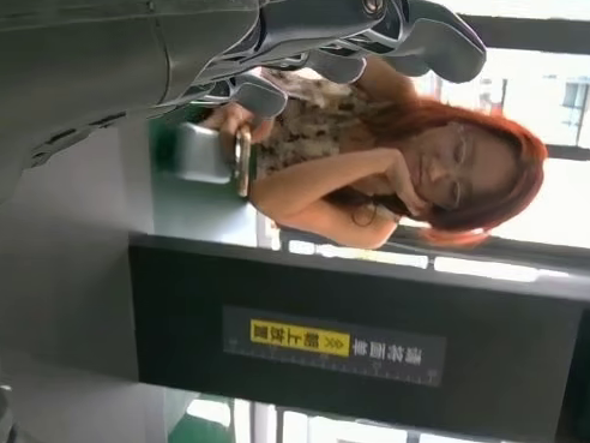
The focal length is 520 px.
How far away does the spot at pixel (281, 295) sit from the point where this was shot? Around 38.6 centimetres.
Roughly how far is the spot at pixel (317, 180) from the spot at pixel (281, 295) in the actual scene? Around 33.7 centimetres.
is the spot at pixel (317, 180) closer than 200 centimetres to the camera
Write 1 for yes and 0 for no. 1
